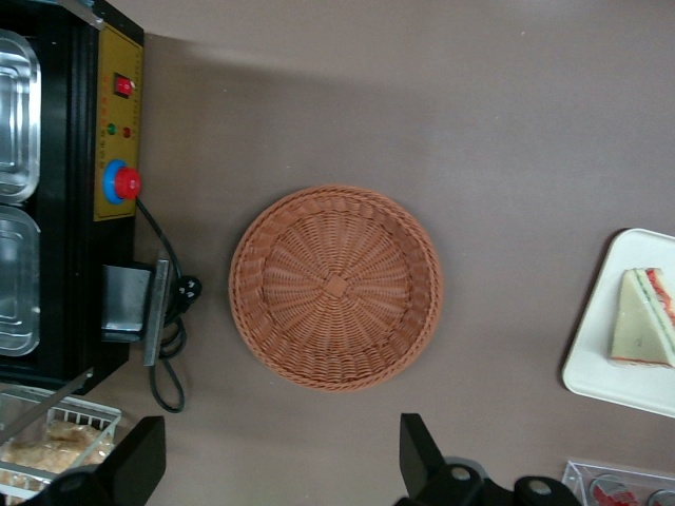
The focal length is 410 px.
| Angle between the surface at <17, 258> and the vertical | 81° |
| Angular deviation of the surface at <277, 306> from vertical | 87° |
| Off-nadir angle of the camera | 10° |
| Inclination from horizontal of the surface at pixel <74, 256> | 47° |
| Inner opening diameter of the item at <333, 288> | 10.7 in |
